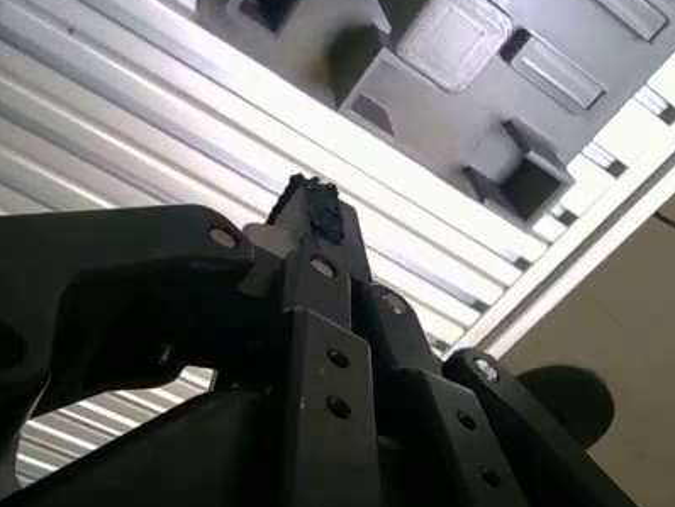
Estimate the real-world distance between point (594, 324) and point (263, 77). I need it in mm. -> about 1341 mm
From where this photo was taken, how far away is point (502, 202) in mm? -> about 364 mm
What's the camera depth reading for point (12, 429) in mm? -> about 68 mm
